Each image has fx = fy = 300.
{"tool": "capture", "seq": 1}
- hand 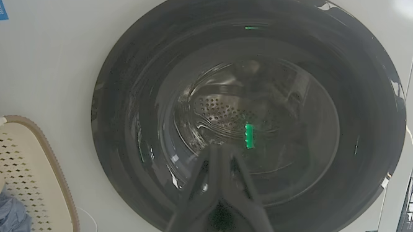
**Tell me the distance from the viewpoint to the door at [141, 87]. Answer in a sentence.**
Its depth is about 0.469 meters.

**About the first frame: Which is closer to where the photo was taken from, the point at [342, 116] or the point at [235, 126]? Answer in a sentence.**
The point at [342, 116] sits closer.

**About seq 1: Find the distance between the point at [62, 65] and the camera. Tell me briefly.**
Somewhere near 0.484 meters.

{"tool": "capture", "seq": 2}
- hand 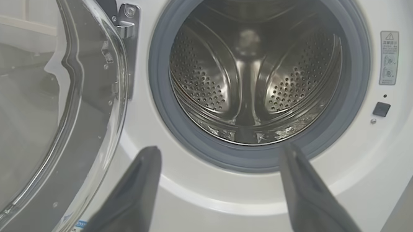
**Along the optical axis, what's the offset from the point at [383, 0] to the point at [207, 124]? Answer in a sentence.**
The point at [207, 124] sits 0.113 meters further back.

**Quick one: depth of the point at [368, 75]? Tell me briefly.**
Looks like 0.448 meters.

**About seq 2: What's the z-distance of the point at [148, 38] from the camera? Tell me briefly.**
0.455 meters from the camera.

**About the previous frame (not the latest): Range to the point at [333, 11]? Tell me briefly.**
Looks like 0.376 meters.

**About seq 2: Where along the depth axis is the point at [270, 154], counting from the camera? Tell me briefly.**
0.526 meters, roughly.

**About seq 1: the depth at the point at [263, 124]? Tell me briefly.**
Roughly 0.542 meters from the viewpoint.

